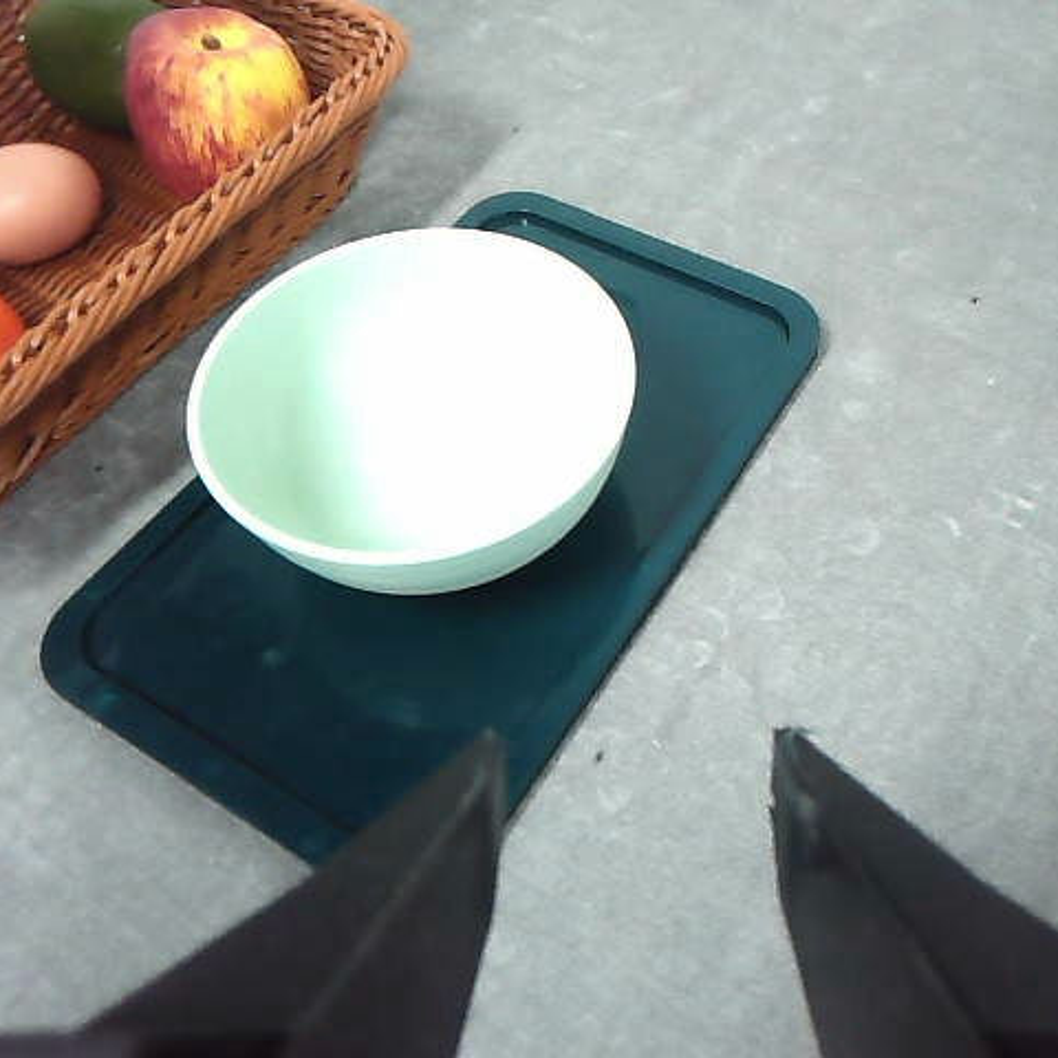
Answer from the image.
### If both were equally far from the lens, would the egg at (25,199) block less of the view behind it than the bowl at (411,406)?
Yes

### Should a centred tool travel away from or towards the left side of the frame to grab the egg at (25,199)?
Towards

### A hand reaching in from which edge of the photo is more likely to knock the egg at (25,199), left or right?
Left

